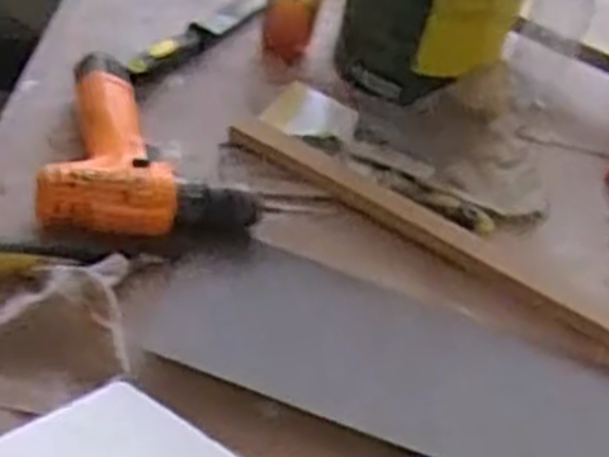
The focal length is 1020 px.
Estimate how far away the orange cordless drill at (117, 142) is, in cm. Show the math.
Opposite edges: (34, 204), (260, 204)
True size ≈ 19.9 cm
Size in pixels = 260 − 34 = 226 px
Depth = focal length × true size / size in pixels = 1020 × 19.9 / 226 = 89.8 cm
